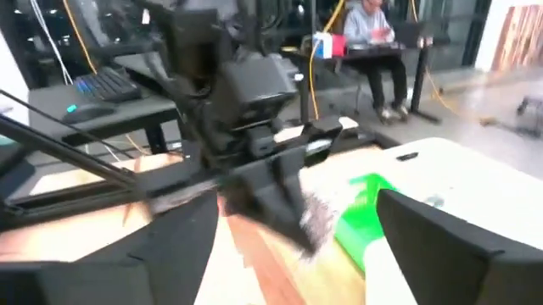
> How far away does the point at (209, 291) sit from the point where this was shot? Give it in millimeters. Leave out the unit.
331
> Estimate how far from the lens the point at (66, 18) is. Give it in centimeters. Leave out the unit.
262.1
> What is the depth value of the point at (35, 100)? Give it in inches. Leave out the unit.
35.6
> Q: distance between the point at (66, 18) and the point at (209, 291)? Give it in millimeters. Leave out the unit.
3354
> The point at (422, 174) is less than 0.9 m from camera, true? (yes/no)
Yes
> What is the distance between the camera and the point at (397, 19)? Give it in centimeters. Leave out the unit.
359.5
